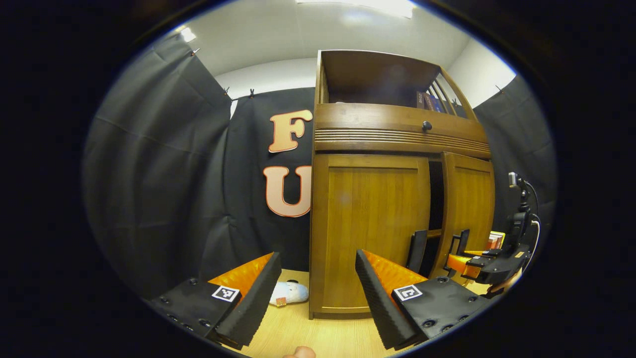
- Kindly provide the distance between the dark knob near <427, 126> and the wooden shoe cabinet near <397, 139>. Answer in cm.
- about 10.1 cm
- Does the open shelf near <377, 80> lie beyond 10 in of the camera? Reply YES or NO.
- YES
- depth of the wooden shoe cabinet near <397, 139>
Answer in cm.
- about 33.2 cm
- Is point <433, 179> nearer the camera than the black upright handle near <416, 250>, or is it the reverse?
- the black upright handle near <416, 250>
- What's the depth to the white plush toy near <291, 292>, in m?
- about 0.456 m
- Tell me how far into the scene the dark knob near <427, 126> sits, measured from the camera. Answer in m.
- about 0.308 m
